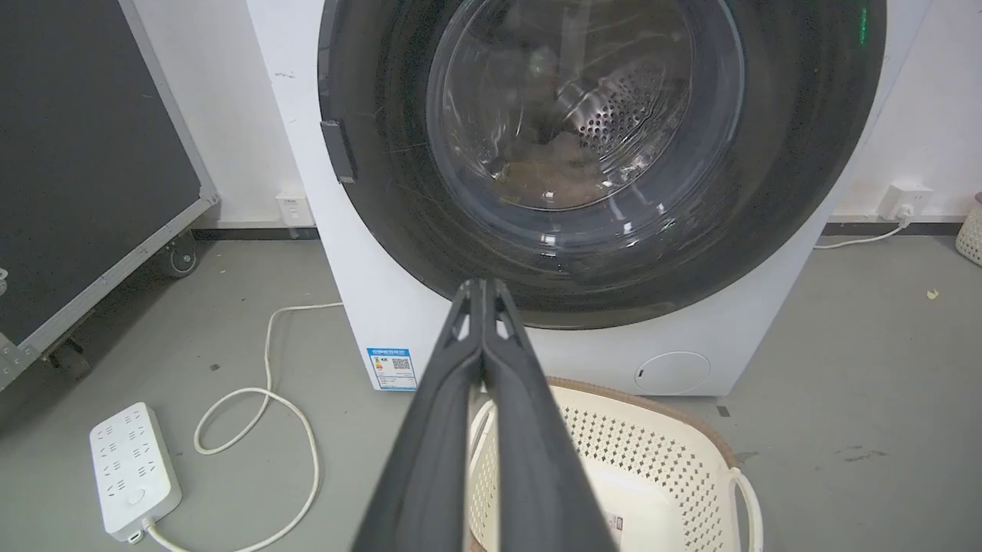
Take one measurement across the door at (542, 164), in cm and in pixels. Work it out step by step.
Real size ≈ 48.8 cm
Opposite edges: (332, 164), (845, 164)
Size in pixels = 845 - 332 = 513 px
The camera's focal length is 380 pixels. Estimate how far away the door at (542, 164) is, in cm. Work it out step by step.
Distance = focal length · real size / size in pixels = 380 · 48.8 / 513 = 36.1 cm
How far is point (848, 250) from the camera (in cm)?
97.2
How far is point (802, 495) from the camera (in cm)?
52.0
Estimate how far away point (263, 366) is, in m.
0.77
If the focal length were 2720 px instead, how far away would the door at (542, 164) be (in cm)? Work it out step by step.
Distance = focal length · real size / size in pixels = 2720 · 48.8 / 513 = 258.7 cm
